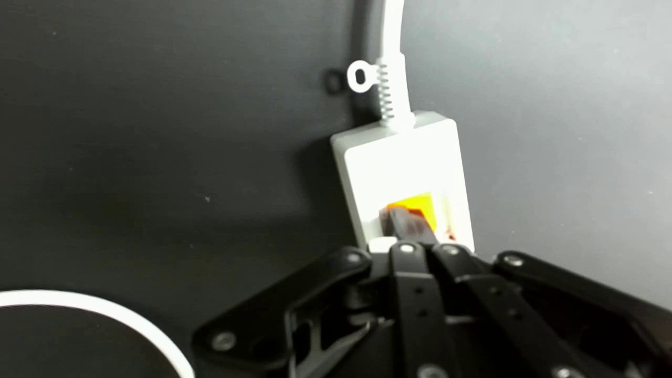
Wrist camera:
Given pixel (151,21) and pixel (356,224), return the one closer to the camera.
Pixel (151,21)
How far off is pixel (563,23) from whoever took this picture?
19.7 cm
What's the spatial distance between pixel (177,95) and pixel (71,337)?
13.7 cm
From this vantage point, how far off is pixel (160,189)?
18.4 cm
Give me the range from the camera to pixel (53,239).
18.1 cm
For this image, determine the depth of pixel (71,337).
19.8 cm
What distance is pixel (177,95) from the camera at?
17.3 cm
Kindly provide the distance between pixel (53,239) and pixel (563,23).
27.2 cm
